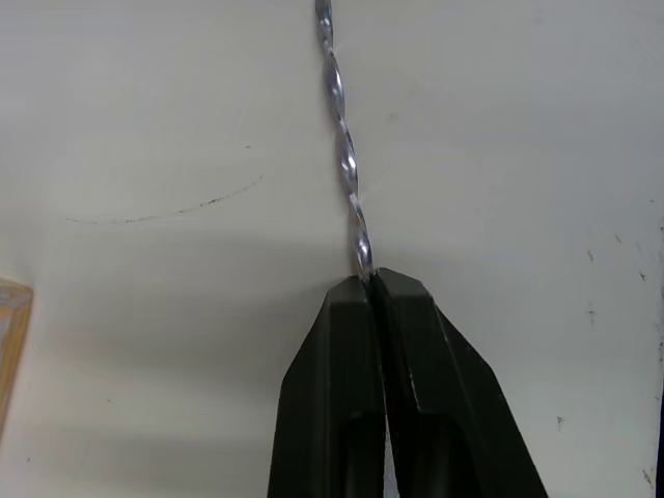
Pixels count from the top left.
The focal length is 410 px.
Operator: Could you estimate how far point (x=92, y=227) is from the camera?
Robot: 109 millimetres
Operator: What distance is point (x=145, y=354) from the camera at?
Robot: 104 millimetres
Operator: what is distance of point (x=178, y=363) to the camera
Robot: 102 millimetres
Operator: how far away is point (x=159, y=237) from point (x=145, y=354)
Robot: 30 millimetres
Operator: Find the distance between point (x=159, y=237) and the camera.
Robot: 107 millimetres
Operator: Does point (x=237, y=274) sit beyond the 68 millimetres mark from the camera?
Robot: Yes
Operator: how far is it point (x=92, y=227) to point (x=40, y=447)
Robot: 58 millimetres
